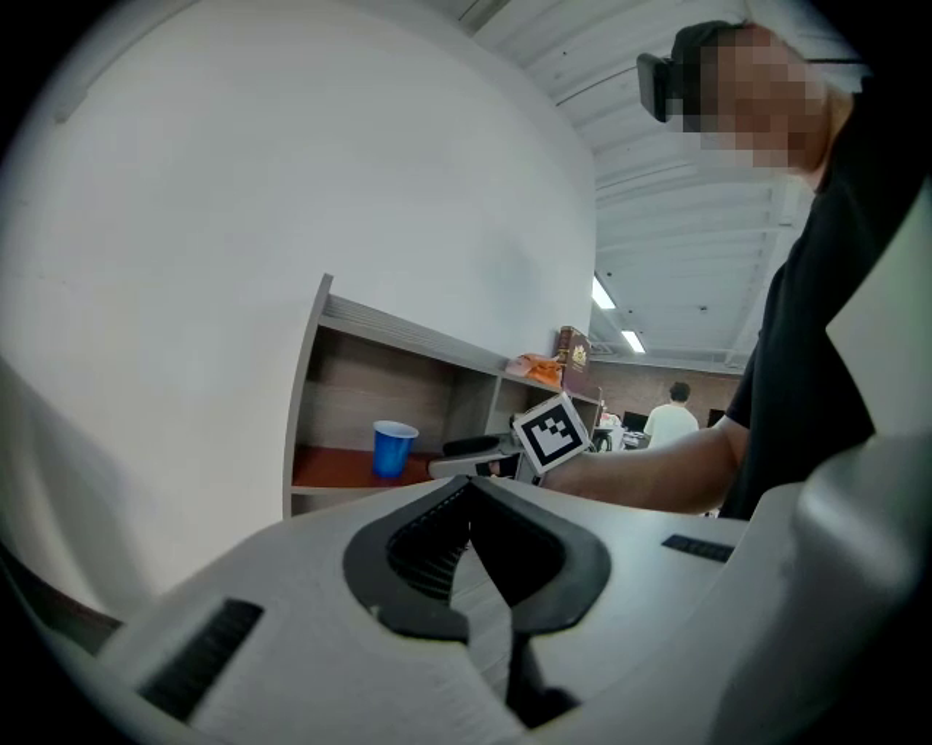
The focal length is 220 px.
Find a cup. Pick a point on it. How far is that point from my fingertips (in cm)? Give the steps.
Where the fingertips would meet: pixel (479, 470), depth ≈ 11.0 cm
Cup: pixel (391, 447), depth ≈ 31.8 cm
Forward = object depth - fingertip depth = 31.8 - 11.0 = 20.8 cm
Right of the fingertips ≈ -12.1 cm
Down from the fingertips ≈ 6.7 cm
Total distance = √(forward² + right² + down²) = √(20.8² + (-12.1)² + 6.7²) = 25.0 cm
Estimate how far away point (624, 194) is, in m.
1.218
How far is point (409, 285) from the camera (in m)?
0.416
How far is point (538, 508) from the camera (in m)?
0.075
